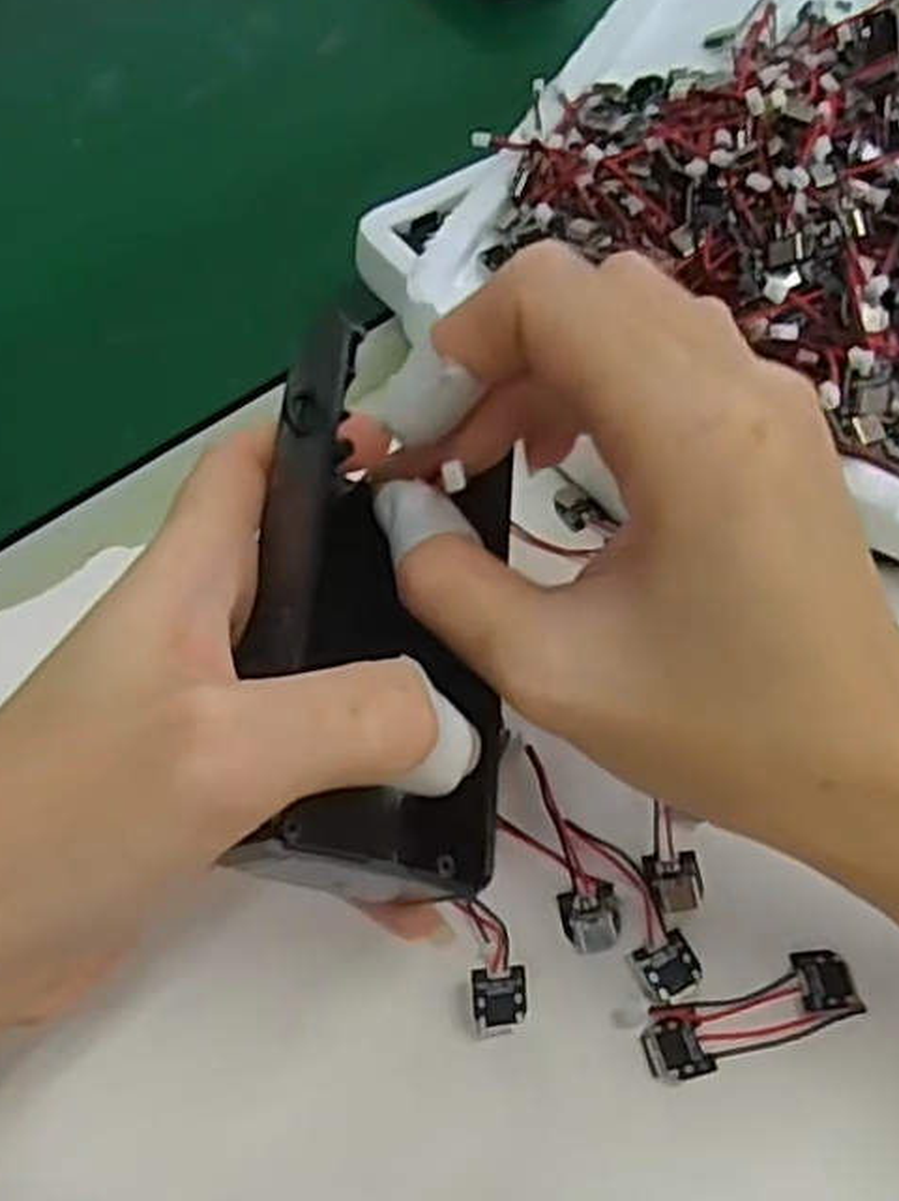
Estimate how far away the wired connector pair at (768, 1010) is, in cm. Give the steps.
Opposite edges: (644, 1054), (852, 976)
Physical size: about 4.8 cm
Size in pixels = sqrt((852 - 644)^2 + (1054 - 976)^2) = 222 px
Focal length: about 1050 px
Depth = focal length * physical size / size in pixels = 1050 * 4.8 / 222 = 22.7 cm
